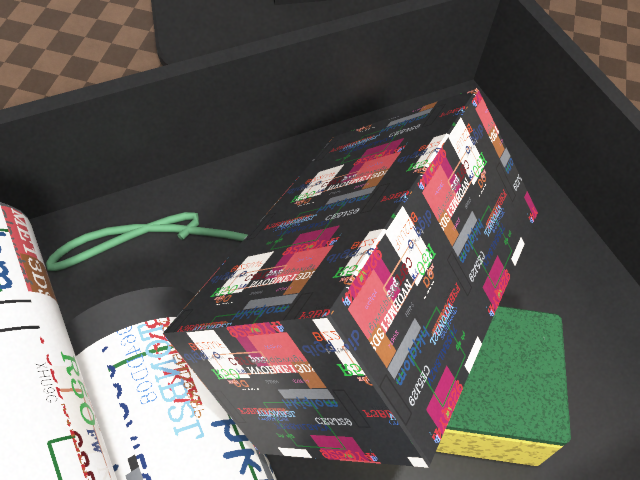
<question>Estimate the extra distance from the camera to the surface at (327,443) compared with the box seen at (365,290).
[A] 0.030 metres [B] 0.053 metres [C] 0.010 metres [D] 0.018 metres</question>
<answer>[A]</answer>
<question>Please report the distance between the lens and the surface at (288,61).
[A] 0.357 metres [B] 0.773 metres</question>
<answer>[A]</answer>
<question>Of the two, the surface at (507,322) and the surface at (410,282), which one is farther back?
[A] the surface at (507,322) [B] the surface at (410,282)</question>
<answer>[A]</answer>
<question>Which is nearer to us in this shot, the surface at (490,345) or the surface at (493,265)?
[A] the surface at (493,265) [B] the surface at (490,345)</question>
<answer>[A]</answer>
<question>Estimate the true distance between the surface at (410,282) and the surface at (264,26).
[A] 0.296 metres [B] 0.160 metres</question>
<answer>[A]</answer>
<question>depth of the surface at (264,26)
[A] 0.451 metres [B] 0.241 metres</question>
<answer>[A]</answer>
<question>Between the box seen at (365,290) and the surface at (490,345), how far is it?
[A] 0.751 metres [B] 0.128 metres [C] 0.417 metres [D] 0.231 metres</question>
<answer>[B]</answer>
